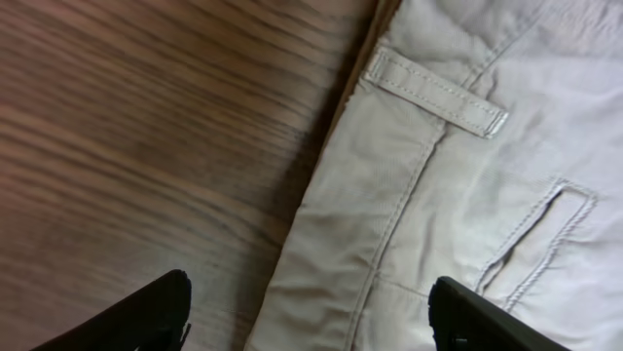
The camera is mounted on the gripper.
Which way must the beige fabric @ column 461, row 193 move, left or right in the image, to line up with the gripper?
left

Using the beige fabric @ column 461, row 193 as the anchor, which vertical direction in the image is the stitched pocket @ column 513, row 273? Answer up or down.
down

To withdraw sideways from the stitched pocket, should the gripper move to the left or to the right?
left

